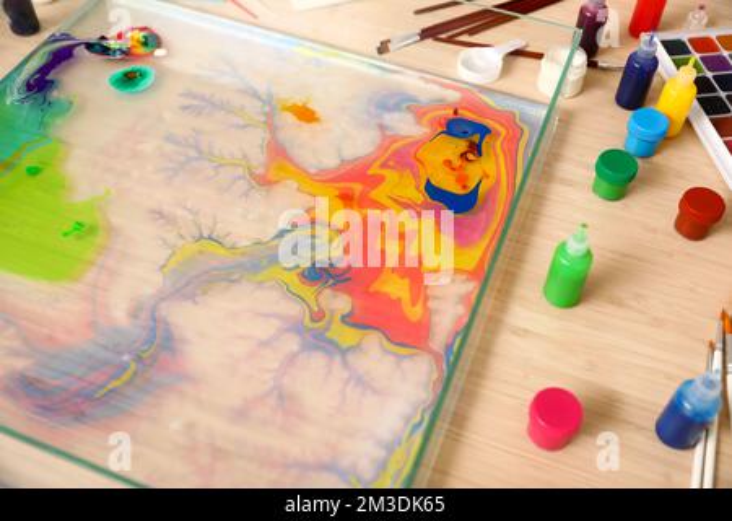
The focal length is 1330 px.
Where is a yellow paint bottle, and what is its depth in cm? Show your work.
Position in the image: (679, 98)
Endpoints: (667, 135), (692, 59)
Apparent span = √((692 − 667)² + (135 − 59)²) = 80 px
Physical span ≈ 6.3 cm
Distance from the camera = focal length × physical span / apparent span = 1330 × 6.3 / 80 = 104.7 cm
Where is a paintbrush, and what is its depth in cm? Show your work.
Position in the image: (524, 52)
Endpoints: (435, 38), (623, 67)
Apparent span = √((623 − 435)² + (67 − 38)²) = 190 px
Physical span ≈ 16.0 cm
Distance from the camera = focal length × physical span / apparent span = 1330 × 16.0 / 190 = 112.0 cm
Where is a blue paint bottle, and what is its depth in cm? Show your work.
Position in the image: (690, 411)
Endpoints: (666, 443), (718, 373)
Apparent span = √((718 − 666)² + (443 − 373)²) = 87 px
Physical span ≈ 5.6 cm
Distance from the camera = focal length × physical span / apparent span = 1330 × 5.6 / 87 = 85.6 cm
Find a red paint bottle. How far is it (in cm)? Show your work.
Position in the image: (698, 212)
Endpoints: (685, 236), (713, 191)
Apparent span = √((713 − 685)² + (236 − 191)²) = 53 px
Physical span ≈ 3.9 cm
Distance from the camera = focal length × physical span / apparent span = 1330 × 3.9 / 53 = 97.9 cm
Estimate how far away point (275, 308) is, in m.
0.94
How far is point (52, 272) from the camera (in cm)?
95.8
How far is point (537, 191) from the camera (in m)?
1.02
